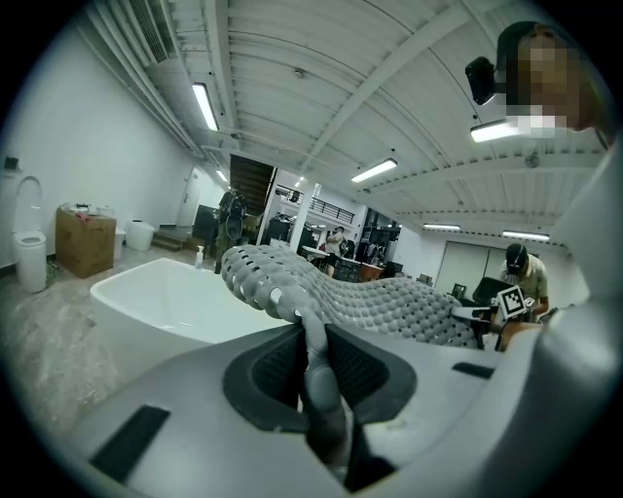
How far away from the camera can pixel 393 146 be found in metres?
1.96

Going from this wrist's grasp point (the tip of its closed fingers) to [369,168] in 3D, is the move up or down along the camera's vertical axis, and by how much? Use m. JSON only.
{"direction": "up", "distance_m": 1.587}

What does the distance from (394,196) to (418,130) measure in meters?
2.53

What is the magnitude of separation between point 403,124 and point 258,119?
2.45 m

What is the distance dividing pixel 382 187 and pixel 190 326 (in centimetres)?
416.9

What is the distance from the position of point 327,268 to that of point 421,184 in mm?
2994

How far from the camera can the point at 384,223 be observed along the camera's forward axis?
19.724ft

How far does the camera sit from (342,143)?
2.35 m

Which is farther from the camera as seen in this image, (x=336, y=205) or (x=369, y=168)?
(x=336, y=205)

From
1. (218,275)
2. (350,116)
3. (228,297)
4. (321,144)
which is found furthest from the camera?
(321,144)

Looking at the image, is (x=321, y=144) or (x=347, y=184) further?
(x=347, y=184)

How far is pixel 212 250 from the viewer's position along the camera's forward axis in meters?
3.17

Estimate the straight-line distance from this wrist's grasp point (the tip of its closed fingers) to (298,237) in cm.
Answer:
373.6

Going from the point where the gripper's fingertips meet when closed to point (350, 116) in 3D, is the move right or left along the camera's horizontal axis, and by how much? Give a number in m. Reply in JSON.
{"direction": "right", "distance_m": 0.526}

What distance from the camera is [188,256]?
2650 mm

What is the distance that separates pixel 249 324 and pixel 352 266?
4258mm

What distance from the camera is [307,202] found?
149.34 inches

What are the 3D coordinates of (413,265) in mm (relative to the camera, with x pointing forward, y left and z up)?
(5538, -4201, -618)

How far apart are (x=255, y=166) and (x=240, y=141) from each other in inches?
39.87

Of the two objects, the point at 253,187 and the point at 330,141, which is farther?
the point at 253,187

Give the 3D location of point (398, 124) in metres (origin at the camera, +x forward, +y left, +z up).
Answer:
(1.503, -1.175, 1.752)

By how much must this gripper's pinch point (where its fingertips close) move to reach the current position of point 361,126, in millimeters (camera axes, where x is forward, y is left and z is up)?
(1696, -722, 1957)

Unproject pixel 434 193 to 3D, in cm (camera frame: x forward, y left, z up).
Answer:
(273.6, -281.0, 134.5)

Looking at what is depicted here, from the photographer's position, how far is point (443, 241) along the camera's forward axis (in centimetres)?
471.7

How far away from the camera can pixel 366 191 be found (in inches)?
130.03

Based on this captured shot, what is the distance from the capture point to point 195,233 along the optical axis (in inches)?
121.09

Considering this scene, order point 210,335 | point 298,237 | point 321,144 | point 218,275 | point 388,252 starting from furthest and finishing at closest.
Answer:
1. point 388,252
2. point 298,237
3. point 321,144
4. point 218,275
5. point 210,335
